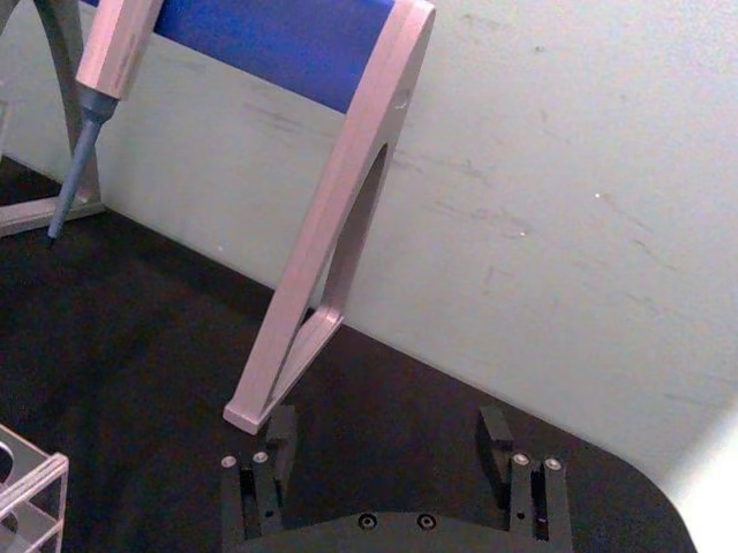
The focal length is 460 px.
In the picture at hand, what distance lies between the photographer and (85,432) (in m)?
0.257

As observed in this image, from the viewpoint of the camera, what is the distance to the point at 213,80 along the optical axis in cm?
41.1

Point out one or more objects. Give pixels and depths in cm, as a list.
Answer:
- pipette (110, 46): 25.5 cm

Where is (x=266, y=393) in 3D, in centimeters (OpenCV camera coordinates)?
(-6.3, 7.4, 28.7)

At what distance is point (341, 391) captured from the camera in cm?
36.2

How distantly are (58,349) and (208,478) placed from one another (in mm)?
138

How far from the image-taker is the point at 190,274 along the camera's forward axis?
430 mm

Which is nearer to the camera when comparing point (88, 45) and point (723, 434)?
point (88, 45)

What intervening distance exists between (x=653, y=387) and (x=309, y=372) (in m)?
0.296

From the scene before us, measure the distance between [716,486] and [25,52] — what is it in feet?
2.572

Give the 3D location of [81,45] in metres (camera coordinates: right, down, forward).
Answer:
(-0.232, -0.189, 0.367)

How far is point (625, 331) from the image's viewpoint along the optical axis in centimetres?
38.1

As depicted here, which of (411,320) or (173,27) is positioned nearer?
(173,27)

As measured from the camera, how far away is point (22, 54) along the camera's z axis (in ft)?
1.512

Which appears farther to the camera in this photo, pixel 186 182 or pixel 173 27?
pixel 186 182

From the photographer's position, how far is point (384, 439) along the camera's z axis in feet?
1.091

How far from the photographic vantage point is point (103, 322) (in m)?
0.334

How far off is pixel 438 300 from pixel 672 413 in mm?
225
